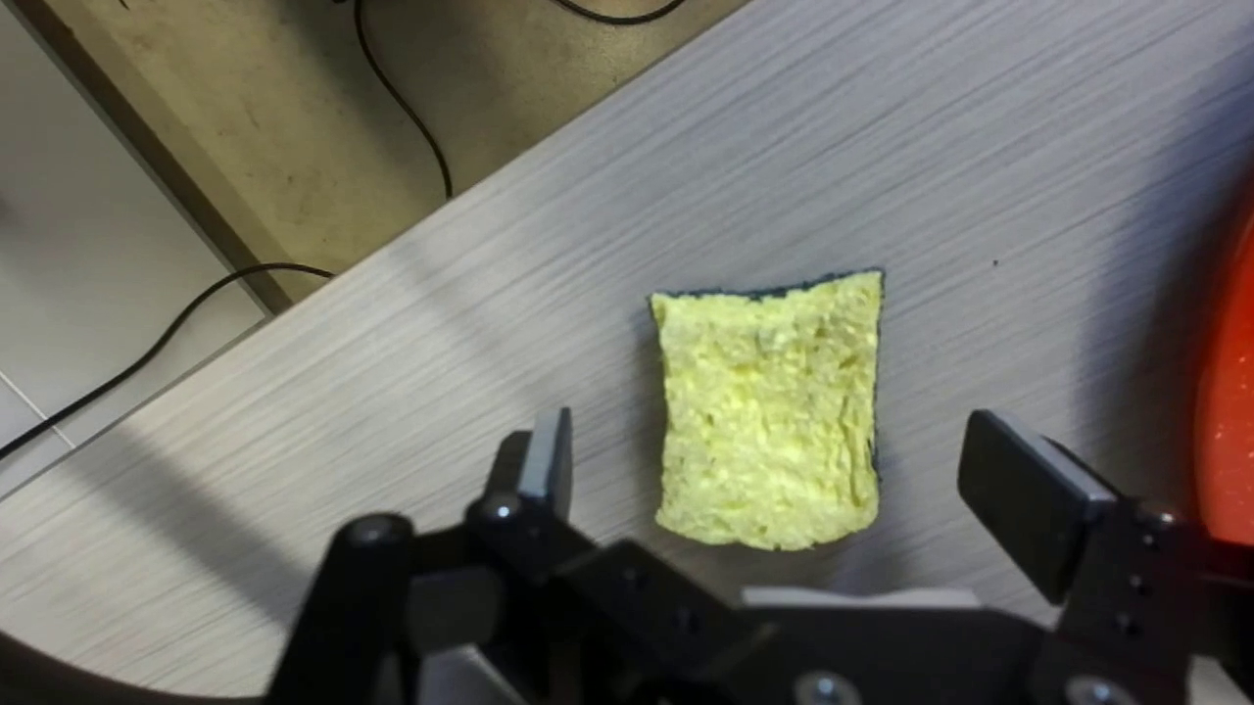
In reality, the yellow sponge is 4.6 cm wide.
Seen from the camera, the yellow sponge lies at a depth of 16.2 cm.
